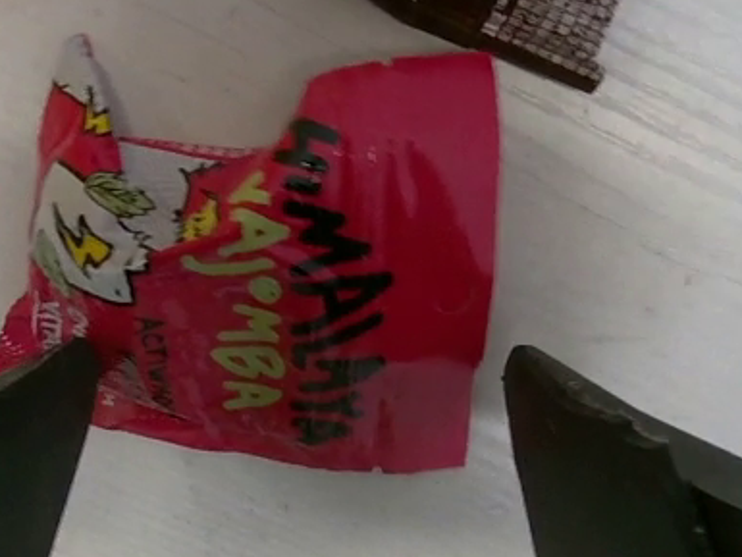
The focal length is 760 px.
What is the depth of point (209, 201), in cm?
12.7
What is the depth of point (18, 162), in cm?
15.2
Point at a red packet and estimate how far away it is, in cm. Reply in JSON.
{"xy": [280, 301], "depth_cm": 12.7}
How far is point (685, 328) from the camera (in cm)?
14.9
